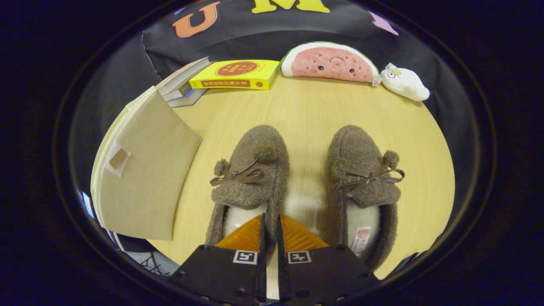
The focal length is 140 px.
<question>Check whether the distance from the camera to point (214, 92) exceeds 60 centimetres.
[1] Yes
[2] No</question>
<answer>2</answer>
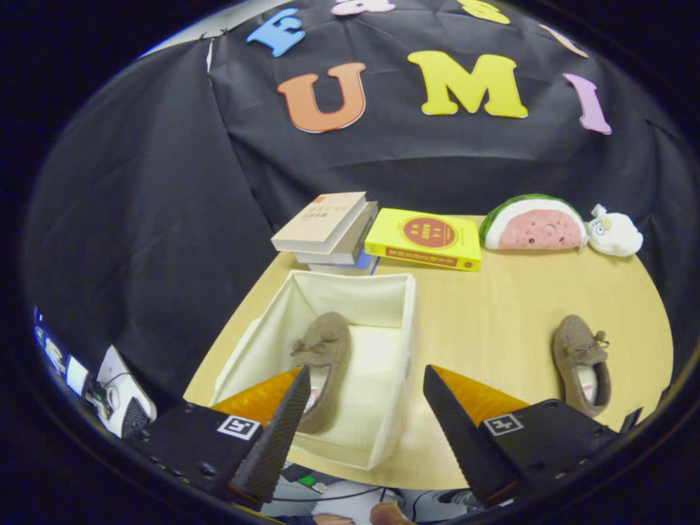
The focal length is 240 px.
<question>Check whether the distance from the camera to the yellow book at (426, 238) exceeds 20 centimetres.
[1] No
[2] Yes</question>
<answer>2</answer>
